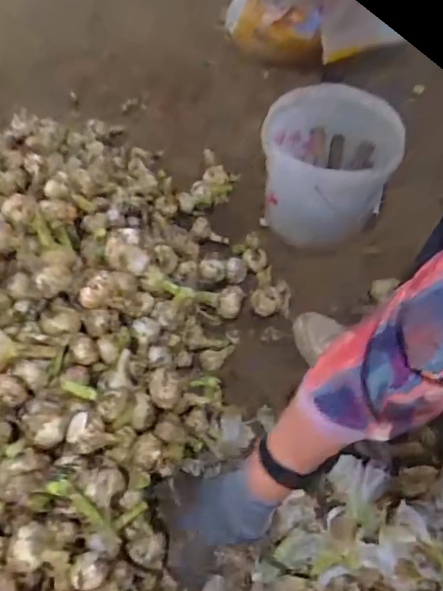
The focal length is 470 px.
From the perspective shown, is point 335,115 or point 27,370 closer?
point 27,370

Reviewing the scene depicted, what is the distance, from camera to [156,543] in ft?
2.100

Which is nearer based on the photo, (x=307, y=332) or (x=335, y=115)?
(x=307, y=332)

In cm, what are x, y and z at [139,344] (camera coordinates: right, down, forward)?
(-13.1, 7.8, 75.1)

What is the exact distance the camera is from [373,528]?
651mm

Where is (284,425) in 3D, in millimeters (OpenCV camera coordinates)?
(74, 151, 551)

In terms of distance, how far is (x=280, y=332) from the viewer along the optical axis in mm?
845

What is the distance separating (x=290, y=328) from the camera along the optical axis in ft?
2.798

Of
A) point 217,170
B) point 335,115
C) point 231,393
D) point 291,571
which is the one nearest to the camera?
point 291,571

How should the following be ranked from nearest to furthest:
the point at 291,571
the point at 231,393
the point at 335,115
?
the point at 291,571 → the point at 231,393 → the point at 335,115

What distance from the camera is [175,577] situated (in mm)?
660

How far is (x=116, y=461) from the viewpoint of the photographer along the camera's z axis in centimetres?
66.8

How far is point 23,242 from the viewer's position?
29.75 inches

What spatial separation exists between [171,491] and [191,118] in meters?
0.814

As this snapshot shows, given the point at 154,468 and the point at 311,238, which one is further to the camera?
the point at 311,238

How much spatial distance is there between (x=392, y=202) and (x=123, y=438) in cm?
60.9

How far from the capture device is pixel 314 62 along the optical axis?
119.4 centimetres

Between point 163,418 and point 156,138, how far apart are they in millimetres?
688

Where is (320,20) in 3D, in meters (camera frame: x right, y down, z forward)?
(0.223, -0.619, 1.068)

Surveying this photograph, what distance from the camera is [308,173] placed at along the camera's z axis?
2.545 feet

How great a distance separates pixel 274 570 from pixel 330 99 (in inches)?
30.53

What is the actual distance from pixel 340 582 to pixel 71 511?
351 millimetres

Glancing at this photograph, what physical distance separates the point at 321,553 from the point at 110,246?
0.537 meters
